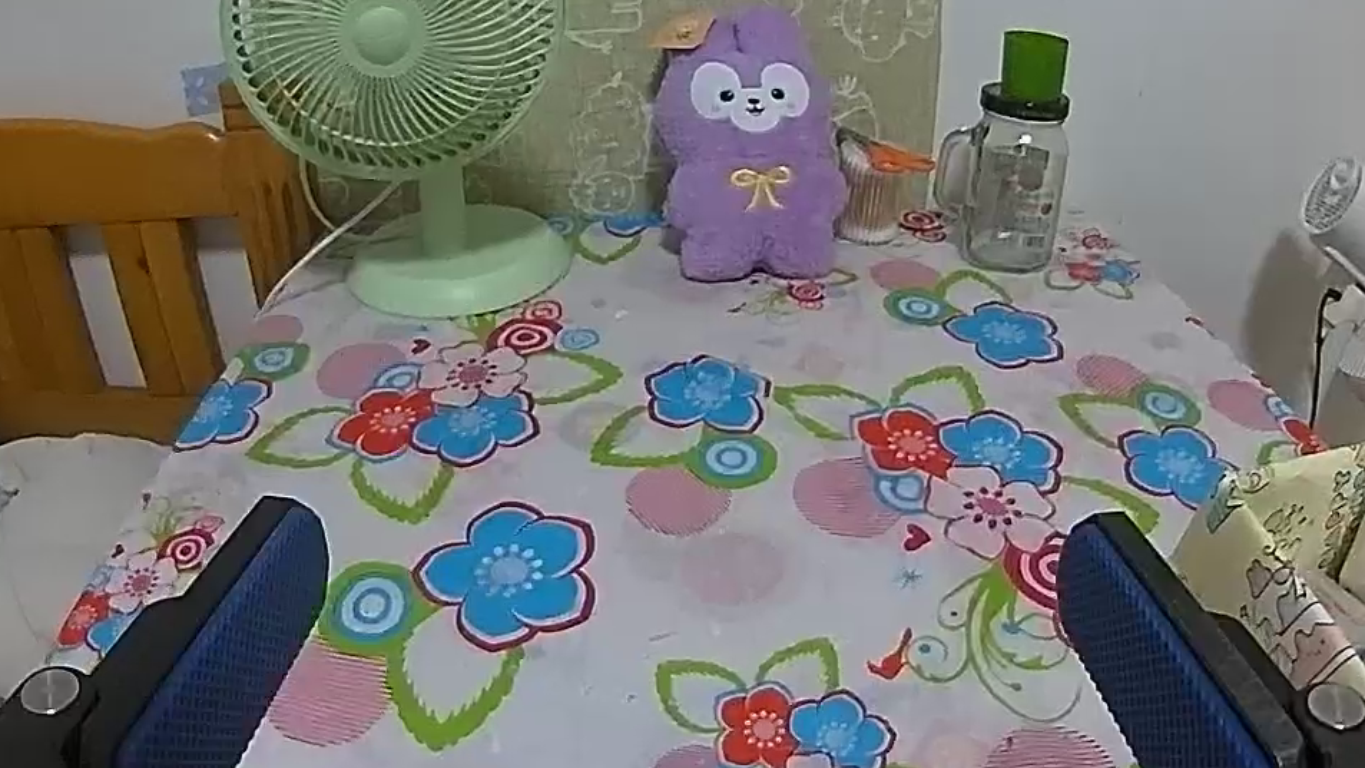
**Question:** Suppose the picture is reflected across a vertical line. Would the purple plush toy then sit to the right or left of the green cap at x=1031, y=56?
**Answer:** Right.

**Question:** I want a half-size crop that excludes the green desk fan. Which half do I discard, right or left?
**Answer:** Left.

**Question:** From the camera's view, does putting your hand on the left side of the green desk fan and pushing move the green desk fan toward the purple plush toy?
**Answer:** Yes.

